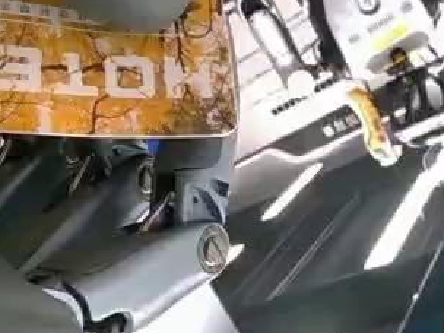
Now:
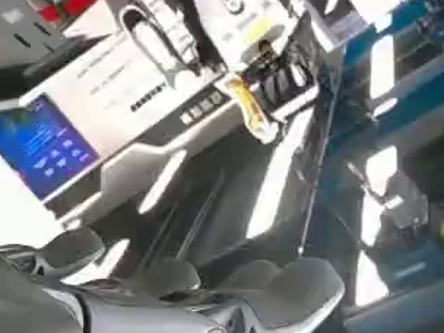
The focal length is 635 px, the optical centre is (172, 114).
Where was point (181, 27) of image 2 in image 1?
[307, 22]
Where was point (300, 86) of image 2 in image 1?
[434, 107]
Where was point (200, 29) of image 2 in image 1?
[325, 27]
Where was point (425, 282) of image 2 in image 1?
out of view
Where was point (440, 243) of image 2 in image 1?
out of view
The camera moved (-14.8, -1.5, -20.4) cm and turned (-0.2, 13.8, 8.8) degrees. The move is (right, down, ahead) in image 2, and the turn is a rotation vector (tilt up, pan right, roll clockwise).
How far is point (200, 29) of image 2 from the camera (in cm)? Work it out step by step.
Same point in image 1: (325, 27)
Lens distortion: small
With the camera's turn undone = (325, 27) rotated by (0.2, -13.8, -8.8) degrees = (155, 17)
Disparity in x = 155 − 200 = -45 px
Pixels from centre = 155 − 172 = -17 px
Depth = (focal length × move right − pixels from centre × move ahead) ÷ disparity = (635 × (-14.8) − (-17) × (-20.4)) ÷ (-45) = (-9398 − 346.8) ÷ (-45) = -9744.8 ÷ (-45) = 216.6 cm
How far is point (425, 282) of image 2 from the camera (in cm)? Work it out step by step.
Same point in image 1: out of view, so can't triangulate
Depth ≈ 225.8 cm
